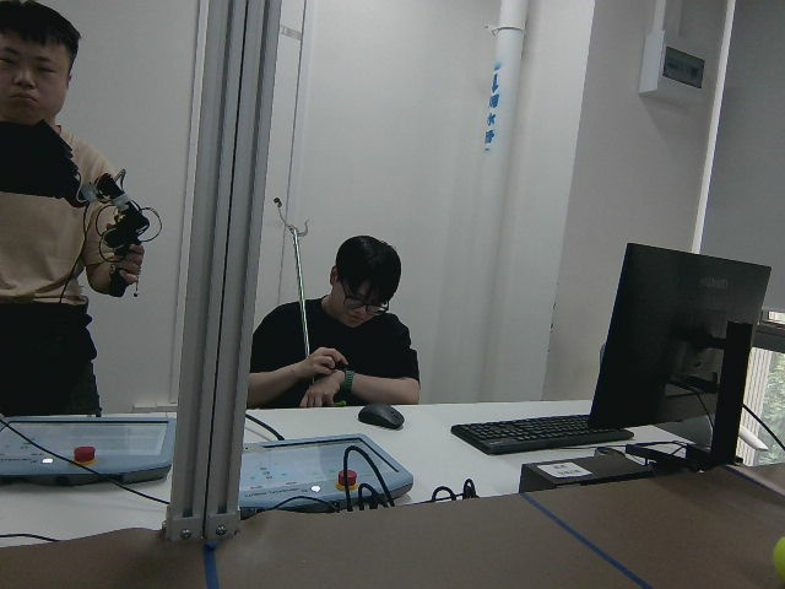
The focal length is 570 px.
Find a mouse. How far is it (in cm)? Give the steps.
Position in the image: (377, 414)
Opposite edges: (360, 410), (403, 420)
Span in pixels = √((403 - 360)² + (420 - 410)²) = 44 px
True span ≈ 10.0 cm
Depth = focal length · true span / span in pixels = 570 · 10.0 / 44 = 129.5 cm
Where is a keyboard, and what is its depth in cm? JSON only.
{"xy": [562, 430], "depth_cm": 132.8}
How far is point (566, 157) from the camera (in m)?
2.327
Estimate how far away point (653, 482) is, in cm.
82.7
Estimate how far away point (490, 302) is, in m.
2.655
